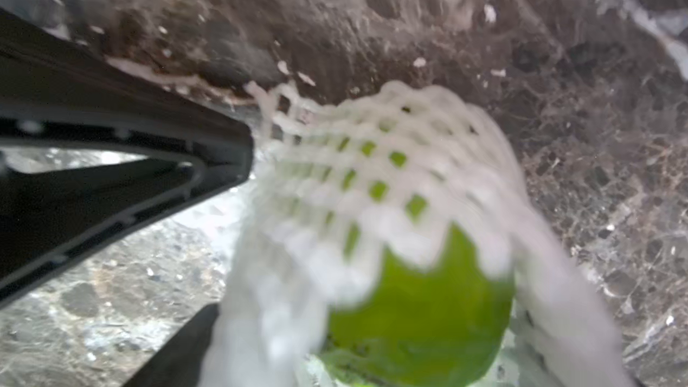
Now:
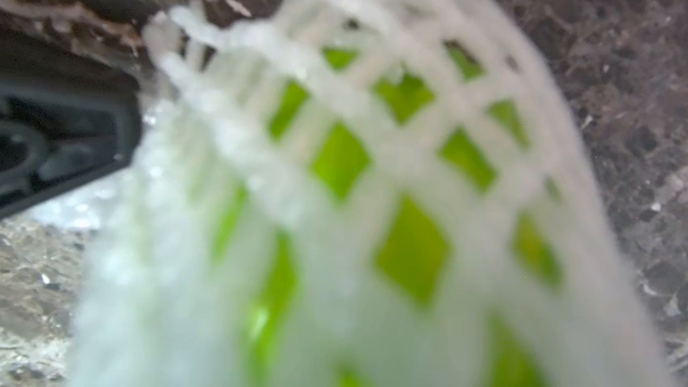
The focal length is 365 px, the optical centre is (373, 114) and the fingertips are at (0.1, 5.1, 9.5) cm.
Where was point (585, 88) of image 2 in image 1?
[554, 138]
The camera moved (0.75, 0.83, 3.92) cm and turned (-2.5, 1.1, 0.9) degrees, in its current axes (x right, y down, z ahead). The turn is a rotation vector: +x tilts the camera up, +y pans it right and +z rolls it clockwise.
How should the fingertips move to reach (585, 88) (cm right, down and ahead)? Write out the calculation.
In image 1: (554, 138)
Lens distortion: small
Without the rotation = (554, 138) rotated by (2.5, -1.1, -0.9) degrees = (545, 119)
Shift in x = 545 − 585 = -40 px
Pixels from centre = 545 − 373 = 172 px
Depth = (focal length × move right − pixels from centre × move ahead) / shift = (365 × 0.75 − 172 × 3.92) / (-40) = (273.75 − 674.24) / (-40) = -400.49 / (-40) = 10.0 cm
Right of the camera = (x − centre x) × depth / focal length = (585 − 373) × 10.0 / 365 = 5.8 cm
Down from the camera = (y − centre y) × depth / focal length = (88 − 114) × 10.0 / 365 = -0.7 cm
Offset = (right, down, depth) − fingertips = (5.8, -0.7, 10.0) − (0.1, 5.1, 9.5) = (5.7, -5.8, 0.5) cm
Between the fingers? no
